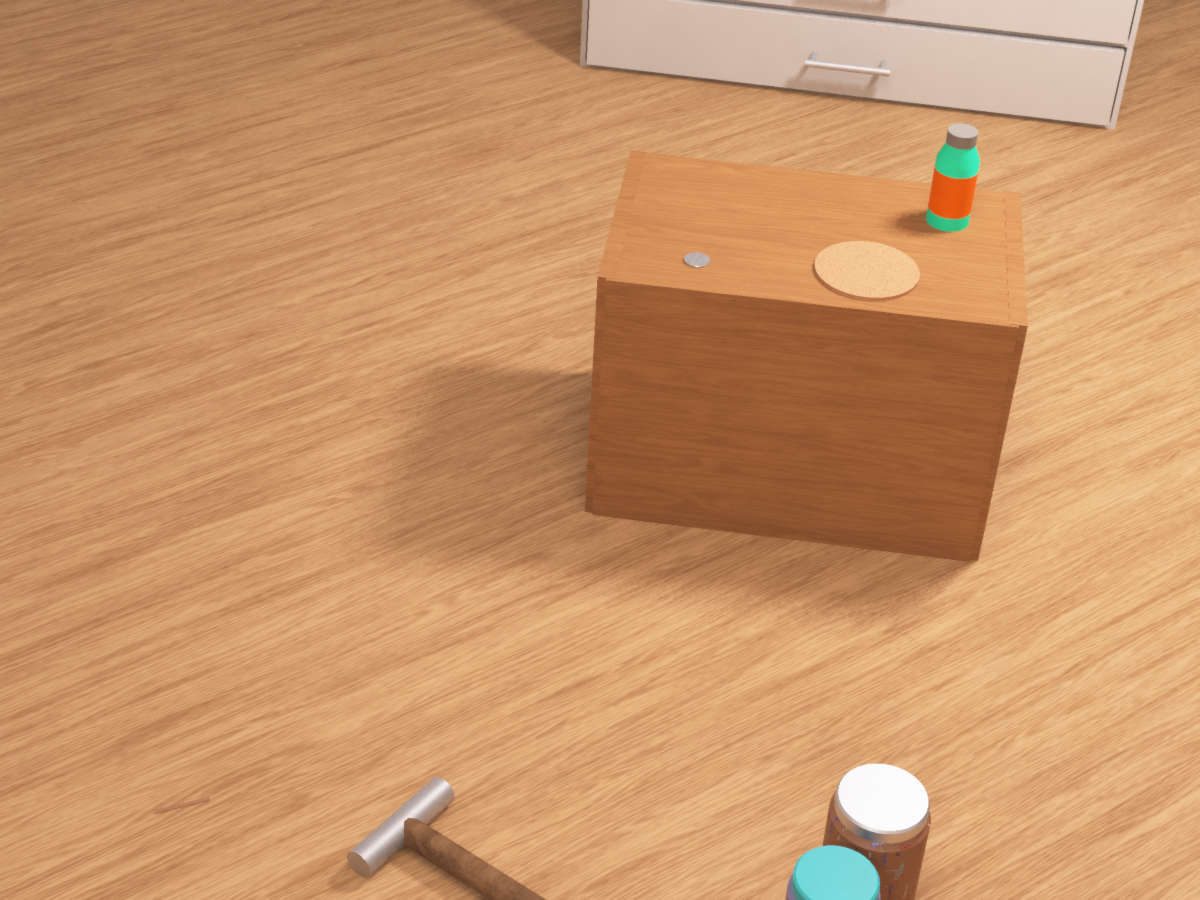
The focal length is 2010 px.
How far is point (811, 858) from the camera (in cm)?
158.4
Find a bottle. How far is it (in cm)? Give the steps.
Pixel: (954, 180)
Edge pixels: (945, 230), (964, 124)
Apparent span = √((964 - 945)² + (230 - 124)²) = 108 px
True span ≈ 10.8 cm
Depth = focal length · true span / apparent span = 2010 · 10.8 / 108 = 201.0 cm
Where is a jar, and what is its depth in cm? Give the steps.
Pixel: (882, 824)
Edge pixels: (827, 820), (926, 841)
Apparent span = √((926 - 827)² + (841 - 820)²) = 101 px
True span ≈ 8.1 cm
Depth = focal length · true span / apparent span = 2010 · 8.1 / 101 = 161.2 cm
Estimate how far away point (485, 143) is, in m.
2.721
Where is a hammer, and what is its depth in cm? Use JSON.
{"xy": [433, 846], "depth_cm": 170.4}
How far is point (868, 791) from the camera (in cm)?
163.4
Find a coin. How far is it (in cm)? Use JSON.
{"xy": [697, 260], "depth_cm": 195.7}
